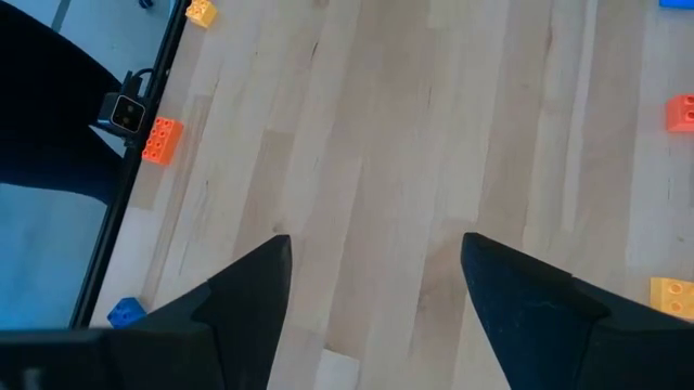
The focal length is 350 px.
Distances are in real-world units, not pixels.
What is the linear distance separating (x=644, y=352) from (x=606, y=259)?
37.3cm

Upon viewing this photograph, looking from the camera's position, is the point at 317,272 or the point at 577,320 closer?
the point at 577,320

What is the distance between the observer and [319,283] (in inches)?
16.25

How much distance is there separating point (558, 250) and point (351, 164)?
24.5cm

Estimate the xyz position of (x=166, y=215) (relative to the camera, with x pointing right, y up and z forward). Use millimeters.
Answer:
(-248, -31, 484)

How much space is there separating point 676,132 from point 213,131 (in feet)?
1.787

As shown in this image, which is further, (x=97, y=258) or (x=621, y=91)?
(x=97, y=258)

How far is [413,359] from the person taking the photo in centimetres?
37.1

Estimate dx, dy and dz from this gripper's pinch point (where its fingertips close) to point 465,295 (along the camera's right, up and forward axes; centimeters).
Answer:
(11.6, -9.1, 26.4)

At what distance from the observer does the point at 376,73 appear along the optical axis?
455 millimetres

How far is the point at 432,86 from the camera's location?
0.434 metres

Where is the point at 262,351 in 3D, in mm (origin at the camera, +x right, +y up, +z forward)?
(-19, -37, 82)

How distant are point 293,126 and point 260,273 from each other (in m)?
0.406

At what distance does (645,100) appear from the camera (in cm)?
37.1

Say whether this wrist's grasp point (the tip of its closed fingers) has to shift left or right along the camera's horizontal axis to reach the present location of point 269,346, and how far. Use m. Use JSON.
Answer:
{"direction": "left", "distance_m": 0.030}

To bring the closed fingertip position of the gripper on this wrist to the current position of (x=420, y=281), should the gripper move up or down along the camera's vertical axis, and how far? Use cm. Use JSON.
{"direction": "down", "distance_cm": 7.9}

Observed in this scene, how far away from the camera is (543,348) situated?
7.0 cm

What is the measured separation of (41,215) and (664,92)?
2.283 meters

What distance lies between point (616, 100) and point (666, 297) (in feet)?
0.674

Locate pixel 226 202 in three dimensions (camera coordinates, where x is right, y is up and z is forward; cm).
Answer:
(-15.9, -1.3, 46.6)

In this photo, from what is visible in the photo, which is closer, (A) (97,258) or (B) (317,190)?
(B) (317,190)

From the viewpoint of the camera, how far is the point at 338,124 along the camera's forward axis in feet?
1.483

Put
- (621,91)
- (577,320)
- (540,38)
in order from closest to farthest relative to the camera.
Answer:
1. (577,320)
2. (621,91)
3. (540,38)

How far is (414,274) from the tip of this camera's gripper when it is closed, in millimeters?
297

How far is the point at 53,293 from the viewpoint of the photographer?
1.597m

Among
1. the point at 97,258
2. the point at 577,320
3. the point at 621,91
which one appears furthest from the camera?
the point at 97,258

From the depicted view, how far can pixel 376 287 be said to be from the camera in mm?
396
